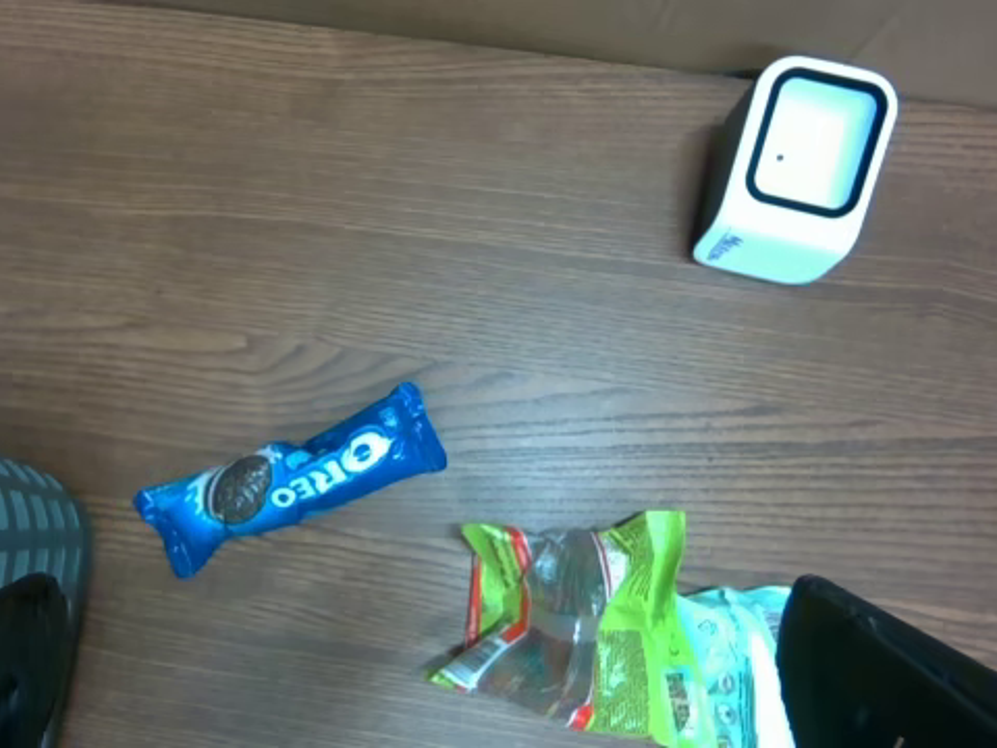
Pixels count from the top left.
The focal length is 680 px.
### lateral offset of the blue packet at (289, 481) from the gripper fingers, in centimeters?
left by 7.7 cm

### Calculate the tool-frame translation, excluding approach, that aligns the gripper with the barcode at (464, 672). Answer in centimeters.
right by 3.1 cm; down by 25.7 cm

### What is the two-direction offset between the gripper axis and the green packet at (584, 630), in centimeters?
right by 9.8 cm; down by 22.6 cm

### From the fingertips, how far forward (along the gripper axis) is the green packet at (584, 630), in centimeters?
roughly 20.9 cm

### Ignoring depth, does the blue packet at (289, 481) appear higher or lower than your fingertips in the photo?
higher

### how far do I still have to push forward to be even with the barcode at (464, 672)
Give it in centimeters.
roughly 20.8 cm

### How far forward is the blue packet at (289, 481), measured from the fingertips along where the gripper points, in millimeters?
roughly 283 mm

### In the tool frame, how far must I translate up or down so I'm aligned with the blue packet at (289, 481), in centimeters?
down by 17.4 cm

